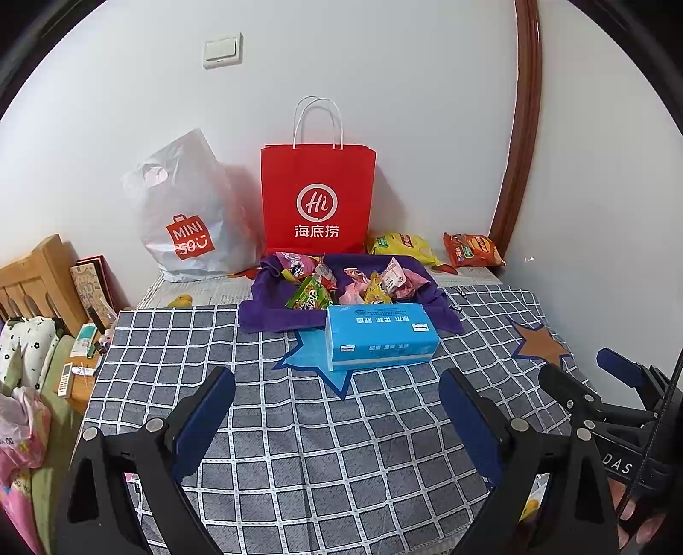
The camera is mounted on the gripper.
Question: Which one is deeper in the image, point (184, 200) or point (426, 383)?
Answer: point (184, 200)

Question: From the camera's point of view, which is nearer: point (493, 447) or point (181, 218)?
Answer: point (493, 447)

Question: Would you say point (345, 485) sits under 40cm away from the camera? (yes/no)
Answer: yes

